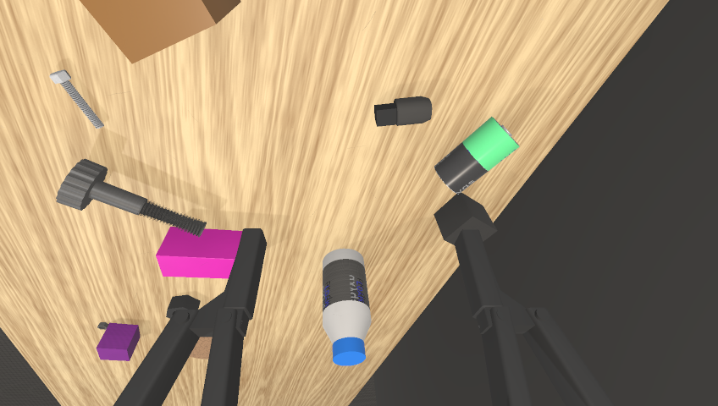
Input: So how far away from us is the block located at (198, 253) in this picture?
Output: Somewhere near 29.3 centimeters.
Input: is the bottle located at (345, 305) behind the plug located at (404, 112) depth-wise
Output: Yes.
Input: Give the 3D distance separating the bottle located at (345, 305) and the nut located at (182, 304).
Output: About 21.1 centimeters apart.
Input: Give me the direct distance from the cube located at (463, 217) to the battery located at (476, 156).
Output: The distance is about 6.7 centimeters.
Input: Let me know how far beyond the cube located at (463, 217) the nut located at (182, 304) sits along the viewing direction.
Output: 8.0 centimeters more distance.
